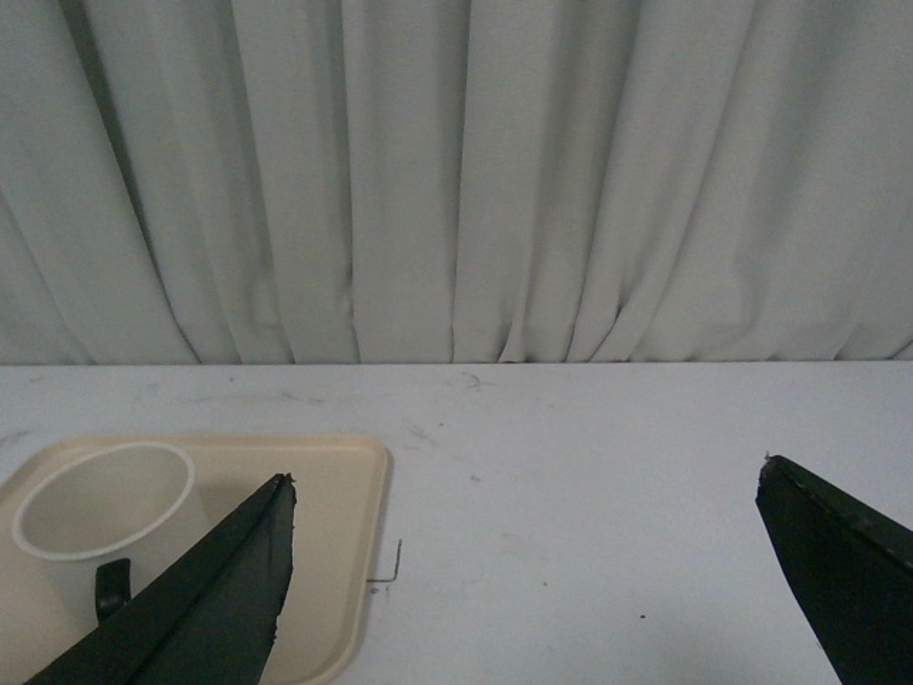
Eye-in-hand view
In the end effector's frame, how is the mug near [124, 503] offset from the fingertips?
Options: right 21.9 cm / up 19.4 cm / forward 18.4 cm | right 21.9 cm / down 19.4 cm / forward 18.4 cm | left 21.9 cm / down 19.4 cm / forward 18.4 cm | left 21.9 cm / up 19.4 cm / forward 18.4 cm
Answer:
left 21.9 cm / down 19.4 cm / forward 18.4 cm
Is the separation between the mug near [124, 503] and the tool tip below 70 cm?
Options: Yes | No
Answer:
Yes
